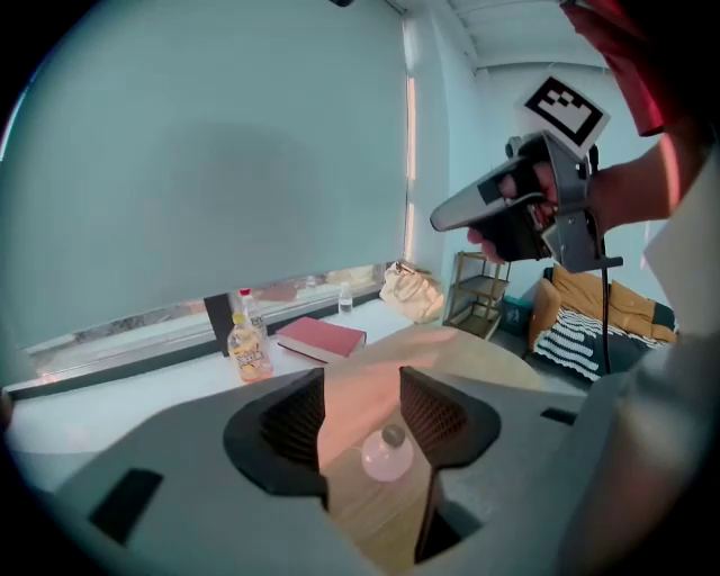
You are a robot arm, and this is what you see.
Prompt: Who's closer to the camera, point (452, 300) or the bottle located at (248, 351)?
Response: the bottle located at (248, 351)

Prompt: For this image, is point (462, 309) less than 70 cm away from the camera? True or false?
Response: false

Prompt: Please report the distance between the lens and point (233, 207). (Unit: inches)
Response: approximately 14.5 in

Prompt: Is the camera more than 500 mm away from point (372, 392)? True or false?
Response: false

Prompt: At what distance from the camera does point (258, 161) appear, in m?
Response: approximately 0.369 m

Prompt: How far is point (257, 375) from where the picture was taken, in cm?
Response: approximately 39.3 cm

